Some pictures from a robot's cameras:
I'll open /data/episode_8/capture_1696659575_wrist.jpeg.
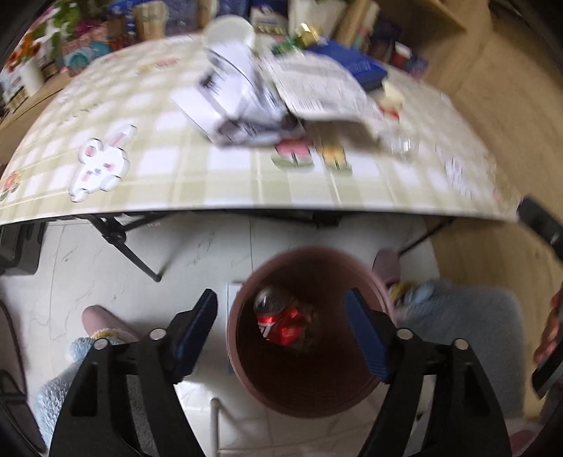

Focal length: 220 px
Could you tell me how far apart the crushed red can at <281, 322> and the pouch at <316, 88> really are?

39.0 cm

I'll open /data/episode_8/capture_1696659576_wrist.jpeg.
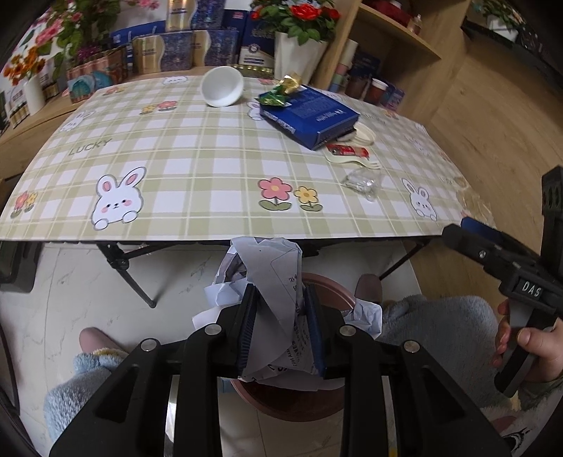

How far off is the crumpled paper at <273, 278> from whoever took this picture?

11.3 cm

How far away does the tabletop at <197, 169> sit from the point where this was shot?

25.4 cm

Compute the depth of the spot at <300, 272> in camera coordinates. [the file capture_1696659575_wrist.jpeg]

40.4 cm

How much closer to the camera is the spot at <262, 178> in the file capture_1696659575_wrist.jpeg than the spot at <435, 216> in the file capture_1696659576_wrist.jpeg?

15.6 cm

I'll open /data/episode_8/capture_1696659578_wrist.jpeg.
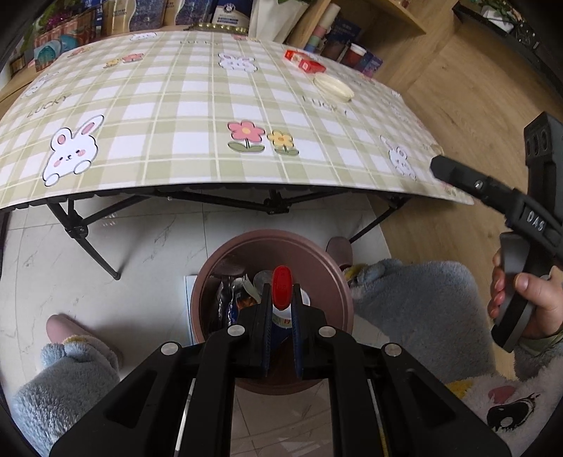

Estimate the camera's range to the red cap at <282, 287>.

11.7 cm

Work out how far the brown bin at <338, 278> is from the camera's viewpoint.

36.5 cm

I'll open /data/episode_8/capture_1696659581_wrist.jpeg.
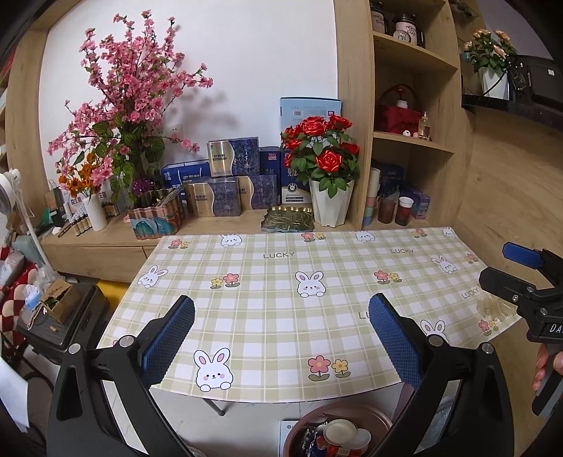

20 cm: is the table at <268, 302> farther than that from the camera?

Yes

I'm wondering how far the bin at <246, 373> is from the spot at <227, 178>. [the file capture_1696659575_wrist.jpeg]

23.9 cm

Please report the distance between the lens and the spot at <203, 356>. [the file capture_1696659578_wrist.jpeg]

6.2 cm

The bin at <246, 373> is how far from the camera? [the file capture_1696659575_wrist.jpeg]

24.0 cm

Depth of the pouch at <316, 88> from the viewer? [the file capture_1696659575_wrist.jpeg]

17.6 cm

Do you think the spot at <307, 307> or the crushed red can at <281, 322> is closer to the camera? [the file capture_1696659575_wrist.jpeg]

The crushed red can at <281, 322>

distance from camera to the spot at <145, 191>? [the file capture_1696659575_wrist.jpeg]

14.9 cm

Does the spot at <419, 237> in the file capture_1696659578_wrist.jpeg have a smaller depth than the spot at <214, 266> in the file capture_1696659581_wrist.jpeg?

No

